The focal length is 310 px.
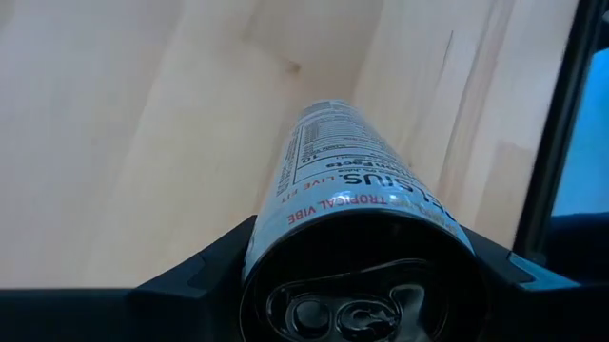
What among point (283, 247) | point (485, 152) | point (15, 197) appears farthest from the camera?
point (485, 152)

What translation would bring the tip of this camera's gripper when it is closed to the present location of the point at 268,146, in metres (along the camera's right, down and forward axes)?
(-0.039, -0.040, 0.121)

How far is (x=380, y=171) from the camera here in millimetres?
76

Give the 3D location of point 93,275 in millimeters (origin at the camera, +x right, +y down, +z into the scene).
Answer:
(-144, 69, 205)

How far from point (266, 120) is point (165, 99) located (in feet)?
0.24

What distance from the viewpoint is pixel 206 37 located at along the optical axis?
0.731 feet

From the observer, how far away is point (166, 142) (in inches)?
8.51

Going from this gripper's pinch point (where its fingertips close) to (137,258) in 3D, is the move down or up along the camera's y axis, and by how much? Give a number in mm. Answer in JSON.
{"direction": "down", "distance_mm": 39}

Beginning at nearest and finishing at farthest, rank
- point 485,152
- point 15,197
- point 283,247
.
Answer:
point 283,247
point 15,197
point 485,152

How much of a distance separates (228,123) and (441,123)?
0.575 ft

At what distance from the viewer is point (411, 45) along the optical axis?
0.843 feet

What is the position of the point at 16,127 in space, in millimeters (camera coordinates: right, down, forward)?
(-188, -30, 198)

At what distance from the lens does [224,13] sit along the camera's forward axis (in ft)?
0.74

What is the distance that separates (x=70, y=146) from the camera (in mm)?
204

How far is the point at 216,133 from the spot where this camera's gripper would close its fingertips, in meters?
0.14

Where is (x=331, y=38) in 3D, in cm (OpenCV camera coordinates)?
(1.9, -10.7, 24.2)

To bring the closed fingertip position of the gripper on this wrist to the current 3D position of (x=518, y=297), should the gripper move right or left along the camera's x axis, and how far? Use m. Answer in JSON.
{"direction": "right", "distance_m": 0.028}

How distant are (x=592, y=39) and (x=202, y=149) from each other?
1.228 ft

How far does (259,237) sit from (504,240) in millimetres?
282

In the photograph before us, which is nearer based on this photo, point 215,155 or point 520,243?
point 215,155

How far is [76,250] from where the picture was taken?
20.4 cm

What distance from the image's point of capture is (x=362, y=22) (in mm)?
248

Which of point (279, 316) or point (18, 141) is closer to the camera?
point (279, 316)

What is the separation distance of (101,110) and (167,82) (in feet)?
0.16

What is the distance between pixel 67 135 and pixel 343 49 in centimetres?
20.7

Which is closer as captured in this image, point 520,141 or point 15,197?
point 15,197

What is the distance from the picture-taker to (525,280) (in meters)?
0.06
